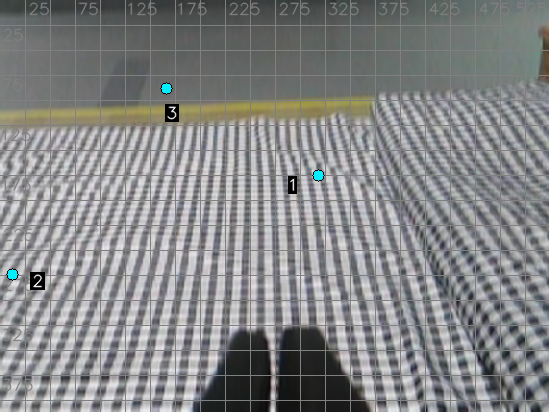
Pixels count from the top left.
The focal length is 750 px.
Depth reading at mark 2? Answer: Around 40.0 inches.
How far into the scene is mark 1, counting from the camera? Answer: Around 49.4 inches.
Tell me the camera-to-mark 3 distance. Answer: Around 134.0 inches.
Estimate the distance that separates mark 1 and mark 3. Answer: Around 89.5 inches.
